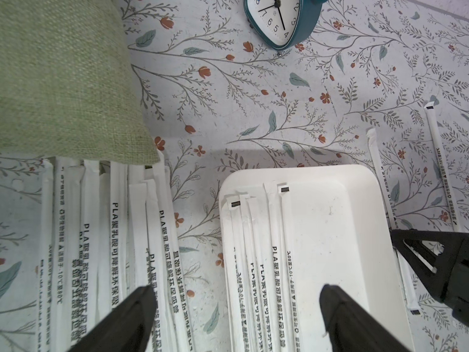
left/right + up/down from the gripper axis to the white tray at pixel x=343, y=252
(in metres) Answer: Right by 0.119 m, down by 0.091 m.
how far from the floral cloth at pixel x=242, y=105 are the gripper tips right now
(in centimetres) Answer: 20.6 cm.
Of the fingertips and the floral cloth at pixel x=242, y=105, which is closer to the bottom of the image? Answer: The fingertips.
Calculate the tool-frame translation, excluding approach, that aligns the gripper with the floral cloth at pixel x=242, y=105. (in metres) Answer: Left by 0.001 m, up by 0.052 m.
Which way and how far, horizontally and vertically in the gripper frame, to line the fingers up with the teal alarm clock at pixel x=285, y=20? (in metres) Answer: Right by 0.051 m, up by 0.139 m.
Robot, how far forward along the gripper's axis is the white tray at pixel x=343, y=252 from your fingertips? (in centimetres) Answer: 11.7 cm.
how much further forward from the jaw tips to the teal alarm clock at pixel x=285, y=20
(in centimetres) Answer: 24.0 cm.
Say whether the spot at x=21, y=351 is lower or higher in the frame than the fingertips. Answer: Lower.
